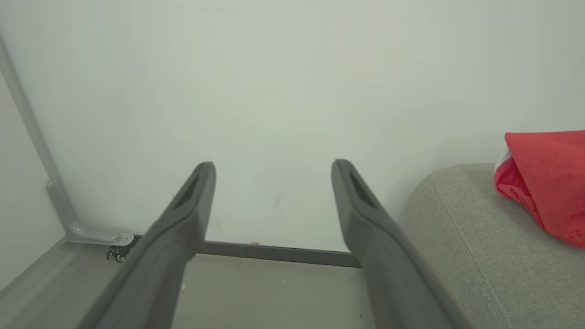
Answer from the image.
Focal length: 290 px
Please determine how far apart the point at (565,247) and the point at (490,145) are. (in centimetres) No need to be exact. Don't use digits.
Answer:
Twenty-eight centimetres.
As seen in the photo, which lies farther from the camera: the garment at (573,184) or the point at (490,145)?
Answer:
The point at (490,145).
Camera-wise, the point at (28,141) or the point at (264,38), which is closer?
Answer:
The point at (264,38).
